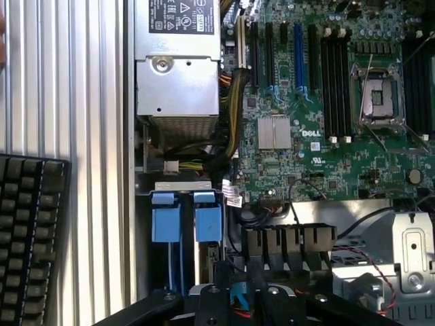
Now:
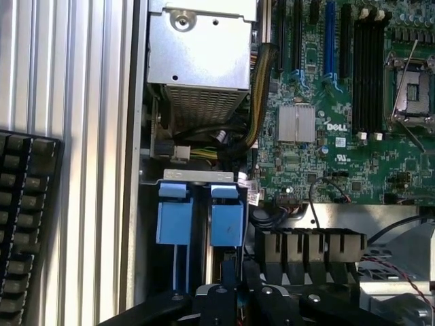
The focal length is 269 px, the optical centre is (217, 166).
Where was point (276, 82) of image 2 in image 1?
[254, 97]
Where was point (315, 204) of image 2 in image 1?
[295, 203]
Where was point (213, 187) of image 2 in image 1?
[195, 194]
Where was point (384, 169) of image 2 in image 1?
[356, 168]
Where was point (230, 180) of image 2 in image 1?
[209, 188]
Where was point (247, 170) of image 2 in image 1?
[230, 177]
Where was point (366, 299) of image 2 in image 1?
[339, 282]
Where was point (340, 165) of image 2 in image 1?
[316, 167]
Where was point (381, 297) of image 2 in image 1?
[351, 280]
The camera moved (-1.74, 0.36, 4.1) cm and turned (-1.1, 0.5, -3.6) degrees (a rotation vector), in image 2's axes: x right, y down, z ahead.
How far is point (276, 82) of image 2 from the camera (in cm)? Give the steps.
Match in image 1: (254, 97)
Lens distortion: small
With the camera's turn undone = (254, 97) rotated by (1.1, -0.5, 3.6) degrees = (256, 94)
Parallax in x = 256 - 276 = -20 px
Pixels from centre = 256 - 217 = 39 px
Depth = (focal length × move right - pixels from centre × move ahead) / parallax = (269 × (-1.74) - 39 × 4.1) / (-20) = (-468.06 - 159.9) / (-20) = -627.96 / (-20) = 31.4 cm
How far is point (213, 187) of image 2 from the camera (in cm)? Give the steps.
Match in image 1: (195, 194)
Lens distortion: small
With the camera's turn undone = (195, 194) rotated by (1.1, -0.5, 3.6) degrees = (191, 187)
Parallax in x = 191 - 213 = -22 px
Pixels from centre = 191 - 217 = -26 px
Depth = (focal length × move right - pixels from centre × move ahead) / parallax = (269 × (-1.74) - (-26) × 4.1) / (-22) = (-468.06 - (-106.6)) / (-22) = -361.46 / (-22) = 16.4 cm
